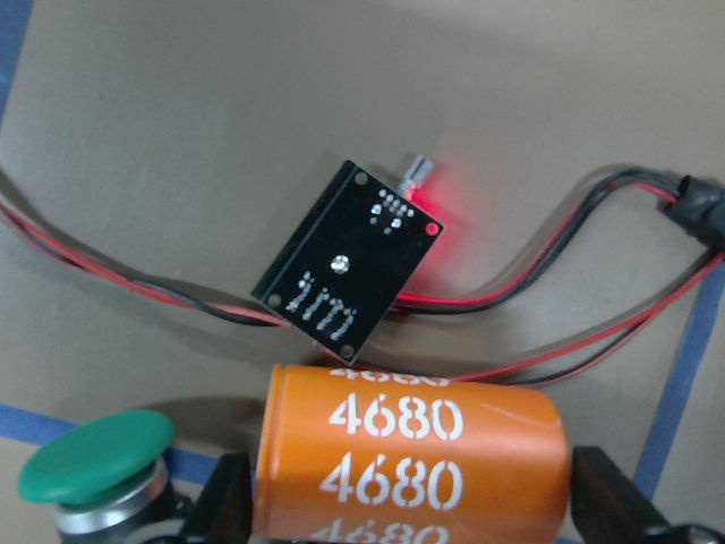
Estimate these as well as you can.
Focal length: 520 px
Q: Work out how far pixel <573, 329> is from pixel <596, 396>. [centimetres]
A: 2.6 centimetres
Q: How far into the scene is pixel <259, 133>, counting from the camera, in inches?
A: 6.4 inches
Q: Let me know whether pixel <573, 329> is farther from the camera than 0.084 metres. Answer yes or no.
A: Yes
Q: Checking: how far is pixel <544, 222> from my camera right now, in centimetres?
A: 17.5 centimetres
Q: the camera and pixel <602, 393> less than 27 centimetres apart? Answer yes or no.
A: Yes
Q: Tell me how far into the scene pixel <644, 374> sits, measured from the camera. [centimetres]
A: 18.4 centimetres
